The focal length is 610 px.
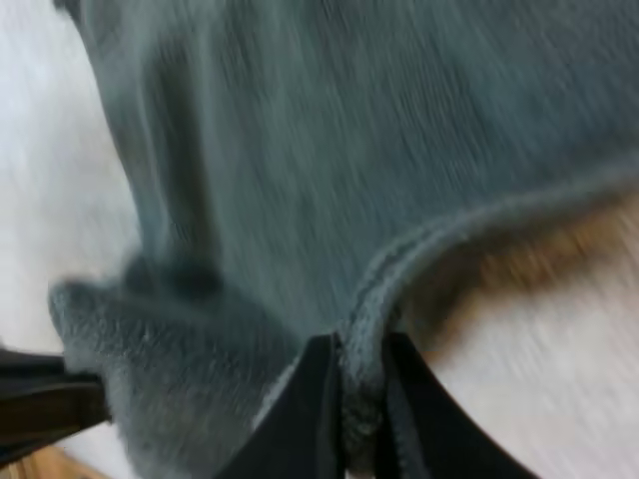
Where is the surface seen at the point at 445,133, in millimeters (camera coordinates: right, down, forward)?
(39, -38, 201)

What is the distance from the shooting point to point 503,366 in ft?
0.670

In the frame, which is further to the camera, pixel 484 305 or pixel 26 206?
pixel 26 206

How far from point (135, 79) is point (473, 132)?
0.183 m

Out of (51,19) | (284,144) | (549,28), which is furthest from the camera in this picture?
(51,19)

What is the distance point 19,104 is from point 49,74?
56 mm

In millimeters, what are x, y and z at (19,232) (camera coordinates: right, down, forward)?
(-234, -13, 468)

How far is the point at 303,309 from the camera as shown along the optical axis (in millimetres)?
261

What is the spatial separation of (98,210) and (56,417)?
0.152 meters

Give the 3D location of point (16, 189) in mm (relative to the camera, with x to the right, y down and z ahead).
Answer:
(-230, -44, 454)

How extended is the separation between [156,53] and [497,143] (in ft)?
0.569

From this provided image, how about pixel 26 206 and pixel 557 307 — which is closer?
pixel 557 307

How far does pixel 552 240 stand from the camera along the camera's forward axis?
186 mm

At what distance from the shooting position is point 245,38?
248 millimetres

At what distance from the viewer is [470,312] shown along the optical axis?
21.1cm

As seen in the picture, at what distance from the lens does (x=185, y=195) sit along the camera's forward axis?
11.95 inches

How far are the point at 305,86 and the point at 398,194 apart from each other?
58 millimetres

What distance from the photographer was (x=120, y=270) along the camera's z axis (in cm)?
36.3

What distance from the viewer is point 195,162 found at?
0.295m

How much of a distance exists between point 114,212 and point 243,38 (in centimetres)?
15.8

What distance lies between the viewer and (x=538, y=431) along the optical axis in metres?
0.200

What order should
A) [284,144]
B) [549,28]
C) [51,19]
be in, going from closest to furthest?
[549,28]
[284,144]
[51,19]
